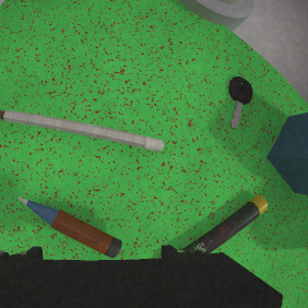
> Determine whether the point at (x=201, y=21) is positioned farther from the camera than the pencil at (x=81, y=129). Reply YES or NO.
YES
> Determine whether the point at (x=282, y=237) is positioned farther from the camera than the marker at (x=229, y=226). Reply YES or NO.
YES
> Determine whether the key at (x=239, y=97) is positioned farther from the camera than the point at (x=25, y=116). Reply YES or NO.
YES
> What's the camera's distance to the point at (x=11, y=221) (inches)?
6.4 in
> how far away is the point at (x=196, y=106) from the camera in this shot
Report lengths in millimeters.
200 mm
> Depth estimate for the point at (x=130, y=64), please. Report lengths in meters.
0.189 m
